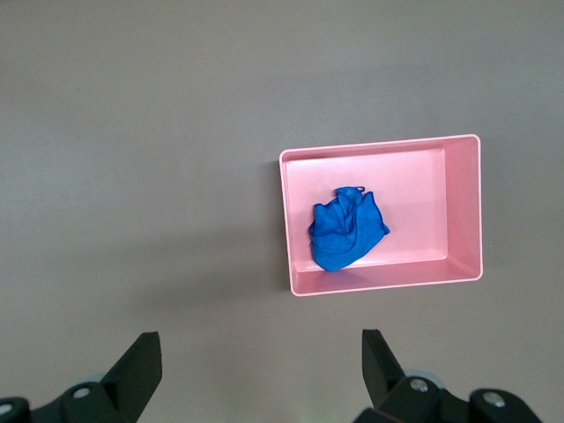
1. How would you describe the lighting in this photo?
The lighting is soft and somewhat dim, with a blurry shadow falling to the left.
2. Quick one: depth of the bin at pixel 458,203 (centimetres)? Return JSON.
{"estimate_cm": 61.2}
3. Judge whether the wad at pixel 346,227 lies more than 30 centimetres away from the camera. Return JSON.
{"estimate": true}
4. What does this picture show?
A crumpled blue cloth lies in a pink rectangular bin on a plain grey surface, with two black gripper fingers at the bottom edge.
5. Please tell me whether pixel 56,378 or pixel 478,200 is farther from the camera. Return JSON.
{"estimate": "pixel 56,378"}
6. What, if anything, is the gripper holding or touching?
The gripper isn't holding or touching anything.
